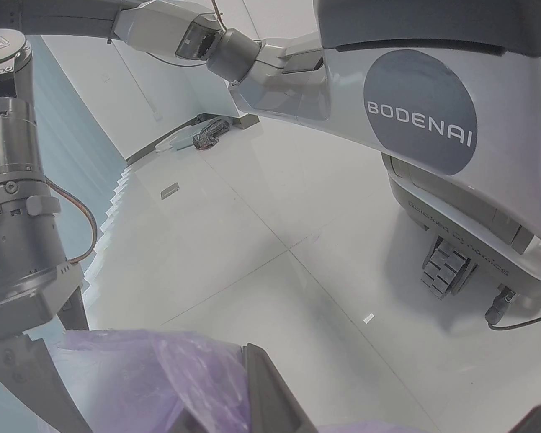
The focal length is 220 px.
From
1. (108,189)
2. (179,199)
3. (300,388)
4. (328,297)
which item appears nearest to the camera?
(300,388)

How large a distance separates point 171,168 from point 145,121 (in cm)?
104.6

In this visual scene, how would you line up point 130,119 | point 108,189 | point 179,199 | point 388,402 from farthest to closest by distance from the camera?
point 130,119
point 108,189
point 179,199
point 388,402

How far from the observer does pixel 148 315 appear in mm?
533

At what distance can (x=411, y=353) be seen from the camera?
1.006 feet

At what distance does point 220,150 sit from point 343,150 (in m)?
0.780

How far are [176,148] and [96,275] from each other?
129.8cm

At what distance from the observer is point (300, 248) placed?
57.3 centimetres

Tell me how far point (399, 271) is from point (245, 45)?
0.515 m

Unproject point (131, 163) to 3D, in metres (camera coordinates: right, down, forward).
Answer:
(-1.499, -0.613, 2.072)

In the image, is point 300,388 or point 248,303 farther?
point 248,303

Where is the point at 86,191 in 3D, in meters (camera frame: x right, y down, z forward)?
(-1.101, -0.179, 1.035)

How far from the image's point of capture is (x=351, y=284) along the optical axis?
1.477ft

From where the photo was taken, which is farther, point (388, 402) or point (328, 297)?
point (328, 297)

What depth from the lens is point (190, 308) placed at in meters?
0.517

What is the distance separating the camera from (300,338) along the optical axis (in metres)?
0.391

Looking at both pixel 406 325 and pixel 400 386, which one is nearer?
pixel 400 386

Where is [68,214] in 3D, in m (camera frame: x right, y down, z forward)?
(-0.963, -0.034, 0.781)

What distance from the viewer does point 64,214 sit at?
0.757 meters

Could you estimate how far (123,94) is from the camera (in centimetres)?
173.2

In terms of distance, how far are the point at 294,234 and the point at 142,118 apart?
7.216 feet

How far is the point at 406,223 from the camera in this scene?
0.527 meters

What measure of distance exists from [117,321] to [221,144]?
1.233m
